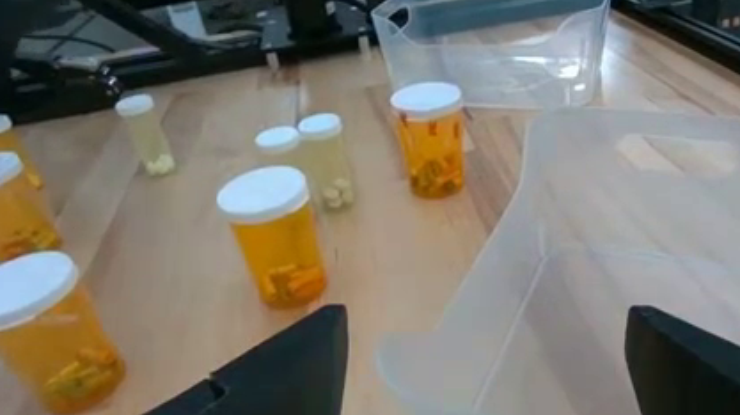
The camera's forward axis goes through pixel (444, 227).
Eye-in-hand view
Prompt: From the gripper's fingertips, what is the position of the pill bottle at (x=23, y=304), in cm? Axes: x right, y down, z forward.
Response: (-17.8, 1.2, 12.1)

